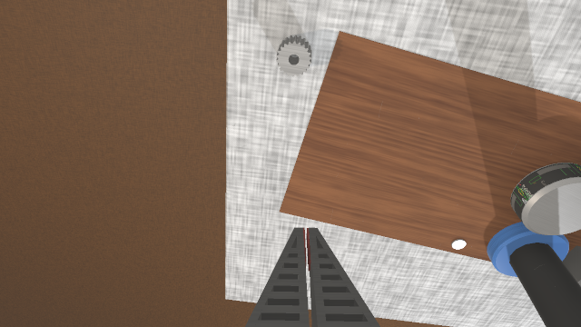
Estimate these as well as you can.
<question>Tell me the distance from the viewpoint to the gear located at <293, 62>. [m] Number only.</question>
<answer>0.313</answer>
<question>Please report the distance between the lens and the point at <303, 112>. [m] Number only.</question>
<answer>0.357</answer>
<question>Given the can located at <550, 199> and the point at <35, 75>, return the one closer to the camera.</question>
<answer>can located at <550, 199></answer>
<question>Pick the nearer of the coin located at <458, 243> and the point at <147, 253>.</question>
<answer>coin located at <458, 243></answer>
